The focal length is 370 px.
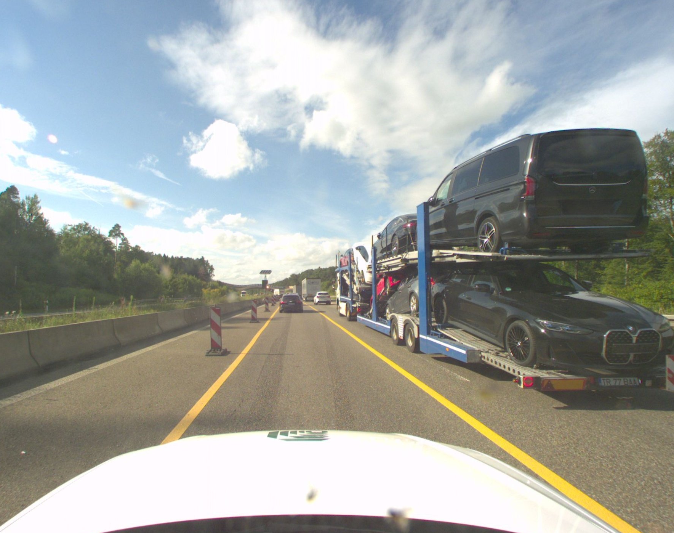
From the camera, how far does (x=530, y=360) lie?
5.43 metres

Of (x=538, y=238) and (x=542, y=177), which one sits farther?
(x=538, y=238)

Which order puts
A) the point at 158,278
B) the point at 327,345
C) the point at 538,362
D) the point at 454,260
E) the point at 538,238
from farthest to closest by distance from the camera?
1. the point at 158,278
2. the point at 327,345
3. the point at 454,260
4. the point at 538,238
5. the point at 538,362

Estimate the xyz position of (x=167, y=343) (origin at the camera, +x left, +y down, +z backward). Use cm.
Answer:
(529, 236, -1084)

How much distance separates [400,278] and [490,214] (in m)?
6.07

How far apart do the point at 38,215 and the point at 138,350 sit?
2668 inches

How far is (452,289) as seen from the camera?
7.98 meters

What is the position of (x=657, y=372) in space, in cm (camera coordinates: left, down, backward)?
(-409, 138, -526)

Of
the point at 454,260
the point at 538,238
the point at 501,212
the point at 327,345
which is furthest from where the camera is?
the point at 327,345

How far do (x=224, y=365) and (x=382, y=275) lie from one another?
7.81 m

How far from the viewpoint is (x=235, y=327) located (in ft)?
52.7

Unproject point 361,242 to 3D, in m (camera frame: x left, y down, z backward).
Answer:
(-1.15, -1.18, -19.23)

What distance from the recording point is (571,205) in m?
5.43

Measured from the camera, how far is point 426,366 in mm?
7693

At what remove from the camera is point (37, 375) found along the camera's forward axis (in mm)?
6480

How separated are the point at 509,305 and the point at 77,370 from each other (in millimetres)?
7926

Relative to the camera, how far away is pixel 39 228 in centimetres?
5921

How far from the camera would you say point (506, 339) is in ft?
20.0

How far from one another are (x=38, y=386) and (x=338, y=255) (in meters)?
19.5

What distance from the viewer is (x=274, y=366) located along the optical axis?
295 inches

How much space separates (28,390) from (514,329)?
7.63m

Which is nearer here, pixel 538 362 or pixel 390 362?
pixel 538 362

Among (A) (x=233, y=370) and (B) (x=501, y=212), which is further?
(A) (x=233, y=370)
